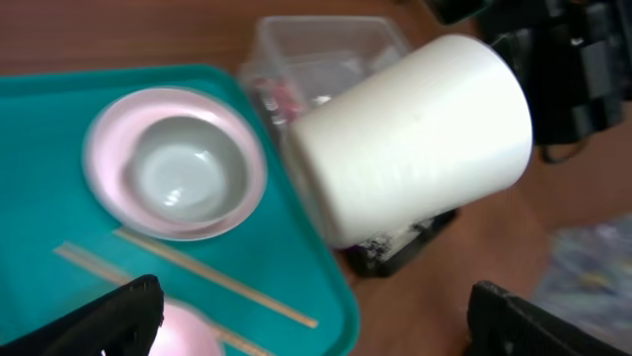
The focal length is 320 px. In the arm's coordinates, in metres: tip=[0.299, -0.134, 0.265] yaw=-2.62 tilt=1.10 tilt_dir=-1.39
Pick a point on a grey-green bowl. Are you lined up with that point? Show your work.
Grey-green bowl: pixel (183, 173)
Going straight down, the gripper lands at: (170, 336)
Error right in the image: about -0.011 m, after correcting for the viewing angle (in raw pixels, the point is right of the landing spot)
Error up in the image: about 0.171 m
Image right, in the arm's axes = (cos(yaw), sin(yaw)) = (cos(-2.62), sin(-2.62)) = (-0.867, -0.498)
Image up, in the arm's axes = (-sin(yaw), cos(yaw)) = (0.498, -0.867)
Move = error right * image right + error up * image up = -0.011 * (-0.867, -0.498) + 0.171 * (0.498, -0.867) = (0.095, -0.143) m
Target = tip + move = (0.299, -0.134) + (0.095, -0.143) = (0.394, -0.277) m
Distance to move = sqrt(0.095^2 + (-0.143)^2) = 0.172 m
Lined up (within 0.02 m)? 0.172 >= 0.02, so no
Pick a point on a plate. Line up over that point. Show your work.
Plate: pixel (109, 188)
Going straight down, the gripper lands at: (170, 336)
Error right in the image: about -0.074 m
Error up in the image: about 0.129 m
Image right, in the arm's axes = (cos(yaw), sin(yaw)) = (cos(-2.62), sin(-2.62)) = (-0.867, -0.498)
Image up, in the arm's axes = (-sin(yaw), cos(yaw)) = (0.498, -0.867)
Move = error right * image right + error up * image up = -0.074 * (-0.867, -0.498) + 0.129 * (0.498, -0.867) = (0.128, -0.075) m
Target = tip + move = (0.299, -0.134) + (0.128, -0.075) = (0.427, -0.209) m
Distance to move = sqrt(0.128^2 + (-0.075)^2) = 0.148 m
Already lined up (within 0.02 m)? 0.148 >= 0.02, so no
